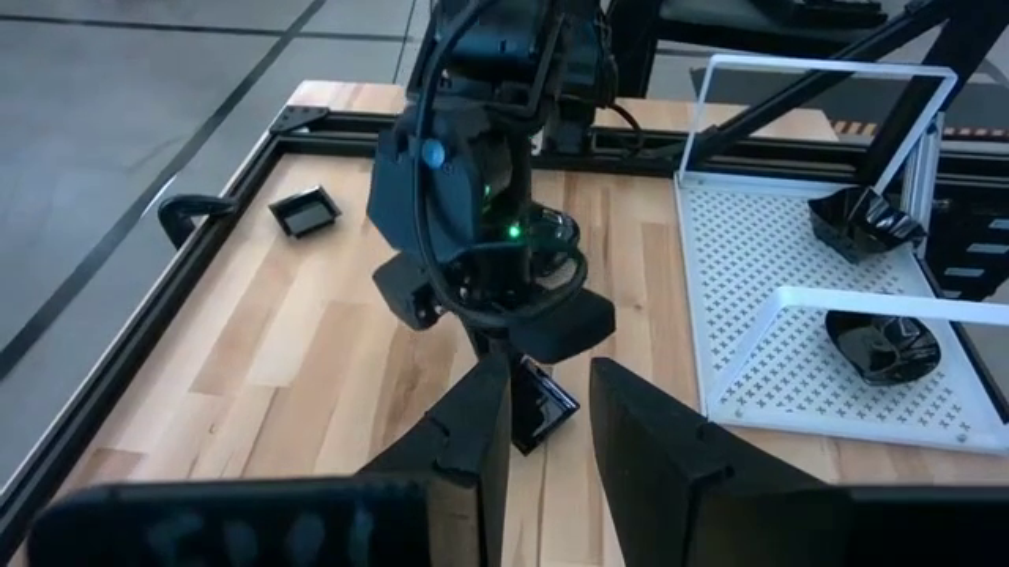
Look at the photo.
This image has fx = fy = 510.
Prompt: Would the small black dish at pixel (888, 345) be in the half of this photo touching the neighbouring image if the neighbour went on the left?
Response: no

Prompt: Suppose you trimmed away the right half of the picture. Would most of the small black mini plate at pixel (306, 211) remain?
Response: yes

